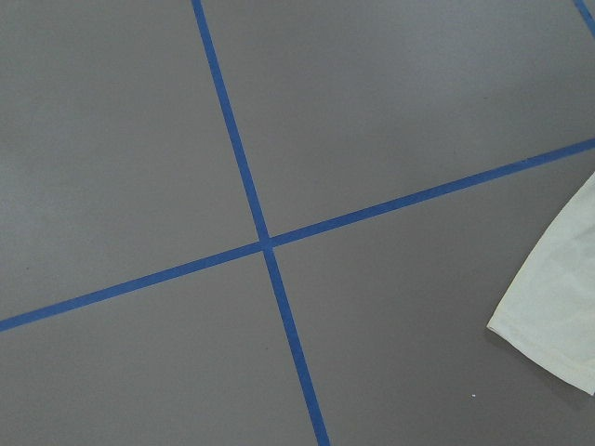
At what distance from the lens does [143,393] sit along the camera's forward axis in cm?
38.7

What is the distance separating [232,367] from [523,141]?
358 mm

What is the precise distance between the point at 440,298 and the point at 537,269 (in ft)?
0.308

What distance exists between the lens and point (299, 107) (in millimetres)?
453

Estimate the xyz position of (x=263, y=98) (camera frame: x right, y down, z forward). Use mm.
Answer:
(-36, -135, 458)

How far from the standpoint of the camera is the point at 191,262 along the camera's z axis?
16.36 inches

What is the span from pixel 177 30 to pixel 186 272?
0.901 ft

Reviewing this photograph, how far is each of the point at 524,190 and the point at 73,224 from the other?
445 millimetres

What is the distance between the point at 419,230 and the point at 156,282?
10.08 inches

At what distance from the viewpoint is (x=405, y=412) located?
0.374m

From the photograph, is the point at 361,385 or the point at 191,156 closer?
the point at 361,385

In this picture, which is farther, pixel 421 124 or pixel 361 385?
pixel 421 124

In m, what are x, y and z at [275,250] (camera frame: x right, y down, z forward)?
(-0.021, 0.024, 0.415)

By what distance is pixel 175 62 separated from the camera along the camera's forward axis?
473mm

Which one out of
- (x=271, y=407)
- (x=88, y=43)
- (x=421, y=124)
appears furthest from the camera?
(x=88, y=43)

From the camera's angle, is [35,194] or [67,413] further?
[35,194]

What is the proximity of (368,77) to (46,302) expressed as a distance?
393 mm

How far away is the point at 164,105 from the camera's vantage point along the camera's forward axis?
0.460m

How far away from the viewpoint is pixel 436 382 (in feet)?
1.245

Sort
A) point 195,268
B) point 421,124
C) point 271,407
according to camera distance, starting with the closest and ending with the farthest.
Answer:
1. point 271,407
2. point 195,268
3. point 421,124

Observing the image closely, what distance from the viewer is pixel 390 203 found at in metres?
0.423

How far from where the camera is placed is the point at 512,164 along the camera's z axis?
428 mm

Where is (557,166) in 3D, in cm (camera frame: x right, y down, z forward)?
(25.6, -5.8, 42.5)
